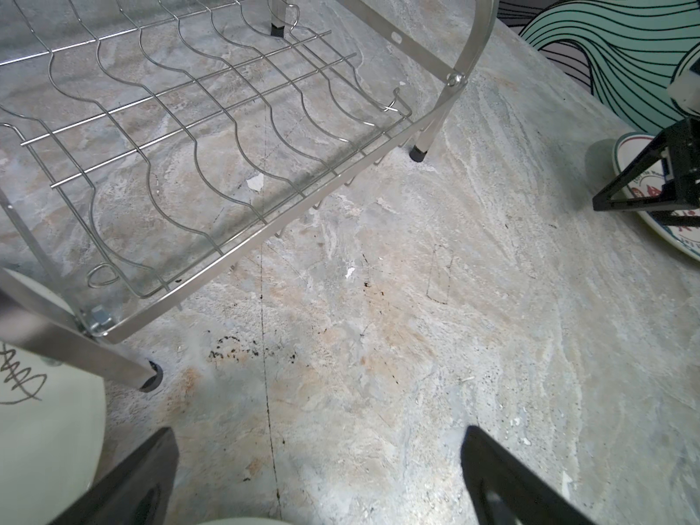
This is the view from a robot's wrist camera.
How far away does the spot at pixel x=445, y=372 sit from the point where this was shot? About 22.7 cm.
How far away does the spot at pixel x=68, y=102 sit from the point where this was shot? About 23.7 cm.
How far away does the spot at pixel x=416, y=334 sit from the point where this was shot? About 23.4 cm.
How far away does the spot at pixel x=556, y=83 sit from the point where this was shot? About 49.9 cm.
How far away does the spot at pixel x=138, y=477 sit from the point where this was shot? About 6.7 cm.
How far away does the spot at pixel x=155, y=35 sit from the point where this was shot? About 30.4 cm.
